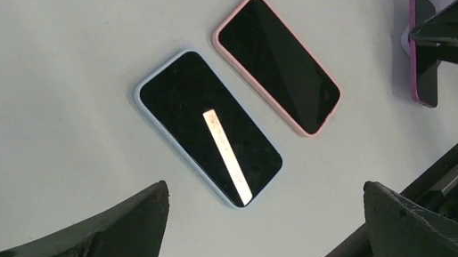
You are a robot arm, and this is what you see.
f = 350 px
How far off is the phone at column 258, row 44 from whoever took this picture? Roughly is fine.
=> approx. 35 cm
